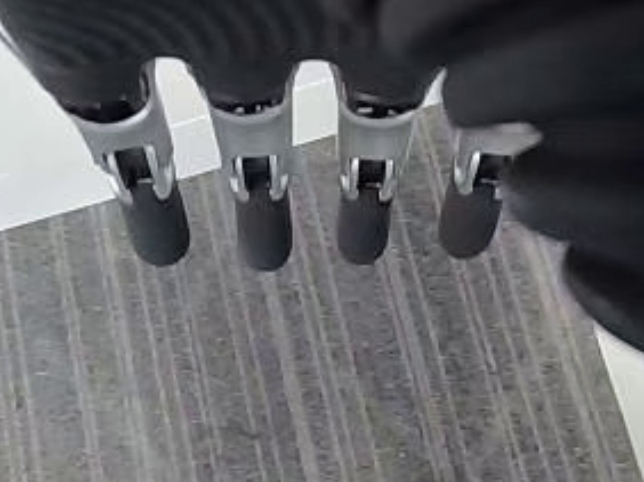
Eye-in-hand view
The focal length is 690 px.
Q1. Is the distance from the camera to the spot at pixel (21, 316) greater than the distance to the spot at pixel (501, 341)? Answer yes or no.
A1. yes

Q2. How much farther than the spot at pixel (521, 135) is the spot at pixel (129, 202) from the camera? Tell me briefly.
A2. Something like 78 millimetres.

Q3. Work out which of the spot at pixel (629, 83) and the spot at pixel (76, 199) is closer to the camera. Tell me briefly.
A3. That's the spot at pixel (629, 83).

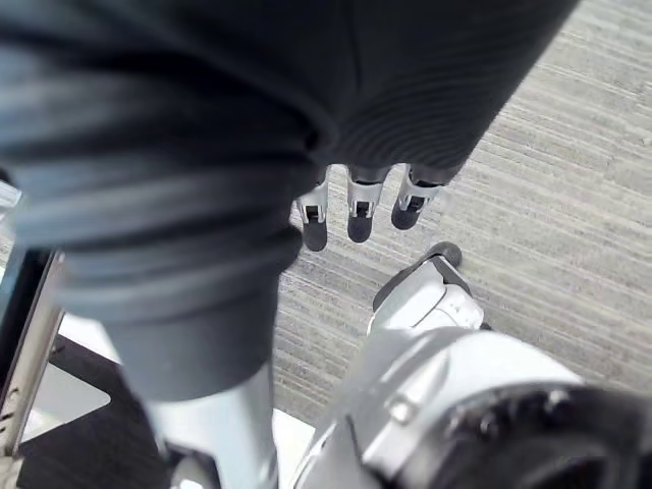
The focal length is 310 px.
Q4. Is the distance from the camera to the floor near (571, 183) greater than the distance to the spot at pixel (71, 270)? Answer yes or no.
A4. yes

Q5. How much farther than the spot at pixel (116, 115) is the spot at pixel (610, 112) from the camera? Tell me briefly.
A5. Something like 451 millimetres.

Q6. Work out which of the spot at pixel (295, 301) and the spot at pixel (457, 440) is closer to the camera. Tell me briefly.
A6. That's the spot at pixel (457, 440).

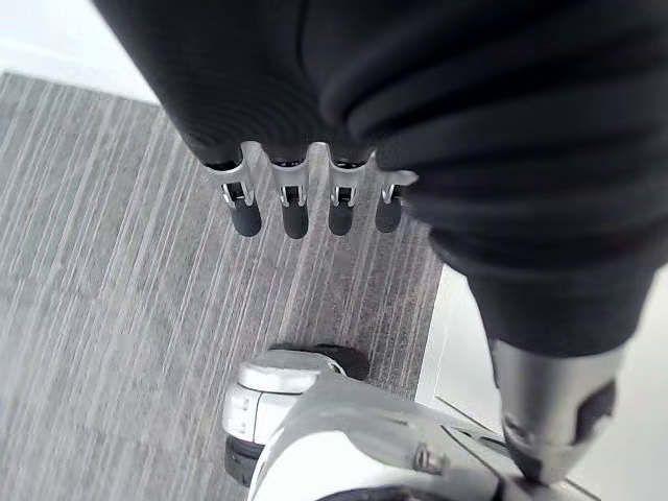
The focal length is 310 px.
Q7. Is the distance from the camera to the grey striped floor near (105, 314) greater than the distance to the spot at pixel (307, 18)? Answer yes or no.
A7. yes

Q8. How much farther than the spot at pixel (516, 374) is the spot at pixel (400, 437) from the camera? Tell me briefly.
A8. Something like 27 millimetres.

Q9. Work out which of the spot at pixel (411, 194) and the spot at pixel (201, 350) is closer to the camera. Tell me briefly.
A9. That's the spot at pixel (411, 194).

